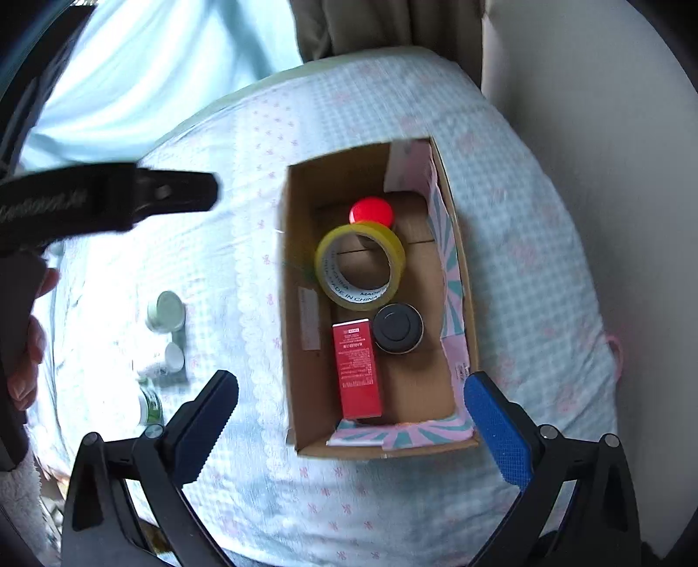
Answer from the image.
* **the surface at (460,159) depth (from camera):** 13.3 in
* **range the surface at (438,477) to the surface at (124,346):** 24.0 in
* **the surface at (529,195) distance from lens:** 12.1 in
